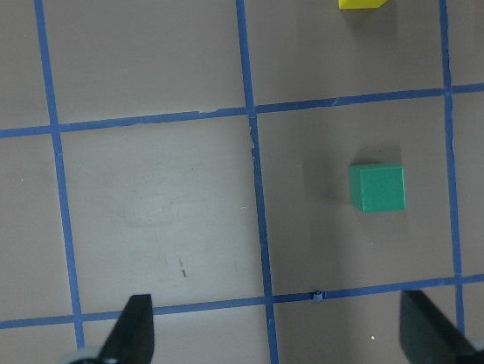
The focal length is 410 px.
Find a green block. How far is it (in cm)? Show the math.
Pixel: (376, 184)
Endpoints: (350, 189), (404, 185)
Apparent size = √((404 - 350)² + (189 - 185)²) = 54 px
True size ≈ 5.9 cm
Distance from the camera = focal length · true size / apparent size = 410 · 5.9 / 54 = 44.8 cm
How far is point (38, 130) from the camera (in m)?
0.489
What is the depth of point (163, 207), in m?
0.497
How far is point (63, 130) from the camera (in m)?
0.489
